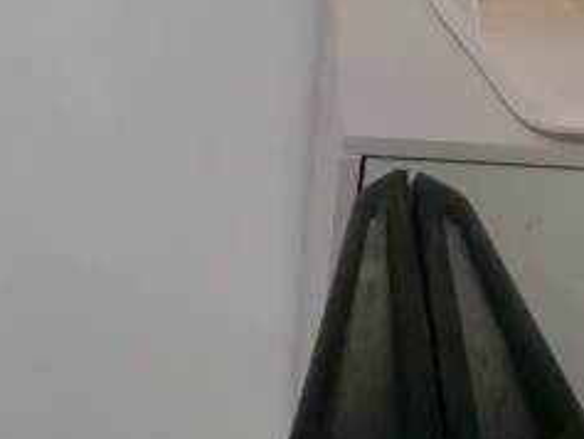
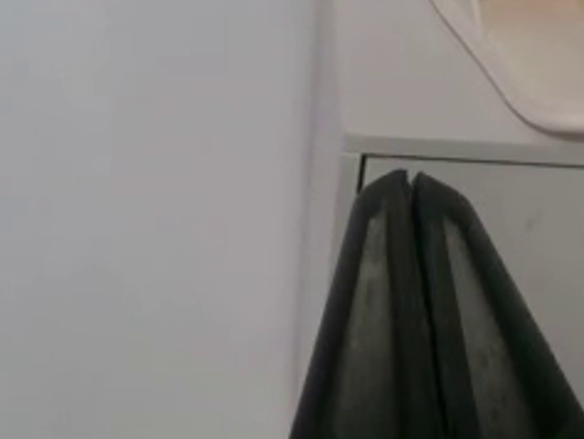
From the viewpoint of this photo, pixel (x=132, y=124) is 59.8 centimeters away.
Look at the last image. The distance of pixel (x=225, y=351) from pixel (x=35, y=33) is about 32.2 centimeters.
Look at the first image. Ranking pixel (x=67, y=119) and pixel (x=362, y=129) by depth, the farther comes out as pixel (x=67, y=119).
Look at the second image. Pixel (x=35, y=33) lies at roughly 55.9 centimeters from the camera.
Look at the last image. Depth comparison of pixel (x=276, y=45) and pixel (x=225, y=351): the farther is pixel (x=225, y=351).
